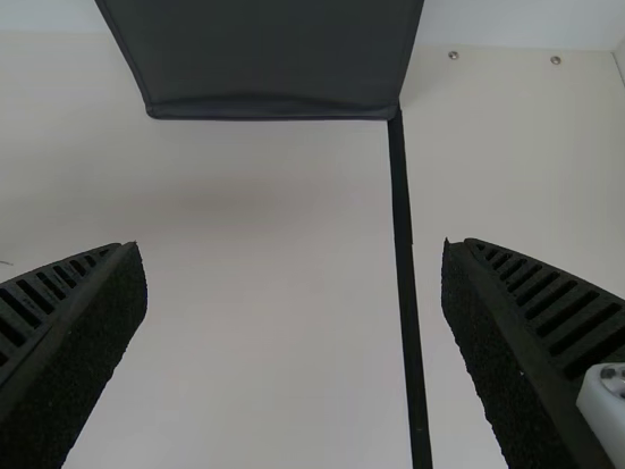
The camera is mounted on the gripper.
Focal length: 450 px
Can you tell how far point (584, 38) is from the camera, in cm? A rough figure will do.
57 centimeters or so.

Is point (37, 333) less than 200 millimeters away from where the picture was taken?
yes

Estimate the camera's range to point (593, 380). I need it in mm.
The depth is 62 millimeters.

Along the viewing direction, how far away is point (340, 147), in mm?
516 millimeters or so.

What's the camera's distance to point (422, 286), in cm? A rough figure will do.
Approximately 45 centimeters.

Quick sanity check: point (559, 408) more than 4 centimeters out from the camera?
yes

